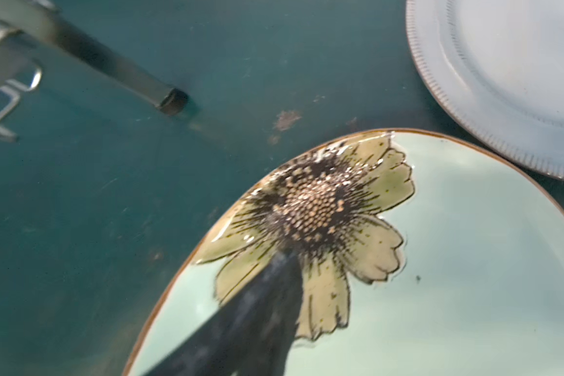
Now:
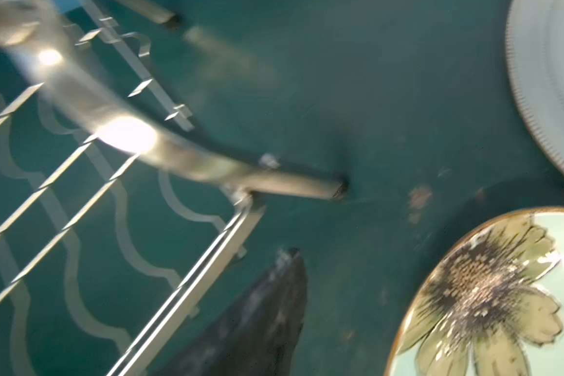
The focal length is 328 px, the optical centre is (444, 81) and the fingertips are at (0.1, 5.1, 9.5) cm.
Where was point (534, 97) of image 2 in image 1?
[425, 31]
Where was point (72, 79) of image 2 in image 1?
out of view
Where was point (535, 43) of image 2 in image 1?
out of view
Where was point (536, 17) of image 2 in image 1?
out of view
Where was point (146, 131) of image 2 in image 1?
out of view
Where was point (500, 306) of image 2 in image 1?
[337, 234]
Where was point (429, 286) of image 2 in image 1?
[256, 194]
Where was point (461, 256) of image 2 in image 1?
[301, 168]
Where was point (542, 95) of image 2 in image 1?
[435, 30]
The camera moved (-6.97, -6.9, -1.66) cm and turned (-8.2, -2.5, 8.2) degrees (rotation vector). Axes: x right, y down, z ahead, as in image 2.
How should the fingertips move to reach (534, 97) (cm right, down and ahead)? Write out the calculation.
Same point in image 1: (425, 31)
Lens distortion: small
With the camera's turn undone = (425, 31) rotated by (8.2, 2.5, -8.2) degrees = (428, -16)
Parallax in y = -16 − 97 = -113 px
Pixels from centre = -16 − 81 = -97 px
Depth = (focal length × move down − pixels from centre × move ahead) ÷ parallax = (328 × (-6.9) − (-97) × (-1.66)) ÷ (-113) = (-2263.2 − 161.02) ÷ (-113) = -2424.22 ÷ (-113) = 21.5 cm
Right of the camera = (x − centre x) × depth ÷ focal length = (534 − 444) × 21.5 ÷ 328 = 5.9 cm
Down from the camera = (y − centre y) × depth ÷ focal length = (97 − 81) × 21.5 ÷ 328 = 1.0 cm
Offset = (right, down, depth) − fingertips = (5.9, 1.0, 21.5) − (0.1, 5.1, 9.5) = (5.8, -4.1, 12.0) cm
Between the fingers? no
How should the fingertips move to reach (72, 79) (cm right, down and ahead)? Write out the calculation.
Same point in image 1: out of view, so can't triangulate
Depth by eye ≈ 10.1 cm
Right of the camera = (x − centre x) × depth ÷ focal length = (72 − 444) × 10.1 ÷ 328 = -11.5 cm
Down from the camera = (y − centre y) × depth ÷ focal length = (79 − 81) × 10.1 ÷ 328 = -0.1 cm
Offset = (right, down, depth) − fingertips = (-11.5, -0.1, 10.1) − (0.1, 5.1, 9.5) = (-11.6, -5.2, 0.6) cm
Between the fingers? no
